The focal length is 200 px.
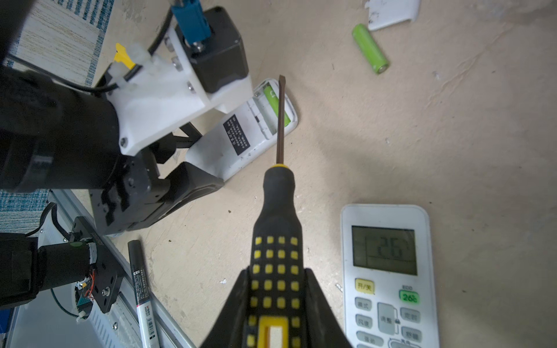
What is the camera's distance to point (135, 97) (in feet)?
0.380

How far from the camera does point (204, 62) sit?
4.09 inches

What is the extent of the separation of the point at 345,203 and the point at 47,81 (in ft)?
0.649

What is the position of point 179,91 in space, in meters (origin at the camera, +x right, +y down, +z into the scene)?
(-0.058, -0.046, 0.119)

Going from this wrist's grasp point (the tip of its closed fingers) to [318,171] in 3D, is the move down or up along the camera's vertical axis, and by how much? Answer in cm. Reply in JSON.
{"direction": "up", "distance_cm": 5.0}

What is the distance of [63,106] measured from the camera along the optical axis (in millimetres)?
102

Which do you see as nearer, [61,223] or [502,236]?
[502,236]

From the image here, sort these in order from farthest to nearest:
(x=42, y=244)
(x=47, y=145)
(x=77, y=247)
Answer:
(x=42, y=244) > (x=77, y=247) > (x=47, y=145)

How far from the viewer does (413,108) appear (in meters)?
0.146

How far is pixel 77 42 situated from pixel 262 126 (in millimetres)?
598

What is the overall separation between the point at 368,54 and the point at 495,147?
0.104 meters

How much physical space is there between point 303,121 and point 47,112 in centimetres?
16.7

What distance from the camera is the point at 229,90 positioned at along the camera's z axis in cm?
12.5

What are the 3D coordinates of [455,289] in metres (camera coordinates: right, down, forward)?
(0.114, 0.070, 0.124)

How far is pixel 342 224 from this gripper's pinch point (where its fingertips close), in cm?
7.4

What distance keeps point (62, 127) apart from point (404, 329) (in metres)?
0.220

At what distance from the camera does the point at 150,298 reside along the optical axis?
10.63 inches

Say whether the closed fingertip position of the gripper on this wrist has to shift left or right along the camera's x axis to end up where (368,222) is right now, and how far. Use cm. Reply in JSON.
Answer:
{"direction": "right", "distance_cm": 6.6}

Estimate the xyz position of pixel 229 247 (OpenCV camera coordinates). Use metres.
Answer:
(-0.049, 0.078, 0.214)

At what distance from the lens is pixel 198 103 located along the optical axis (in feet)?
0.399

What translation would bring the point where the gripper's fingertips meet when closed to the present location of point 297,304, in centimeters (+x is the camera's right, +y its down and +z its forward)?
(0.9, -0.7, -2.5)

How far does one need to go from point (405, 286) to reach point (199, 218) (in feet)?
0.689

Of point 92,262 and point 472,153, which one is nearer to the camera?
point 472,153

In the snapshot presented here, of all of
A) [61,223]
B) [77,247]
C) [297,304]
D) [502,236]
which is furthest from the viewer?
[61,223]

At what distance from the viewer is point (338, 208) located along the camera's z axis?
0.164 metres

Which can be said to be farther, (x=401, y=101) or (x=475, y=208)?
(x=401, y=101)

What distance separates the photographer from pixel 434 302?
0.116 m
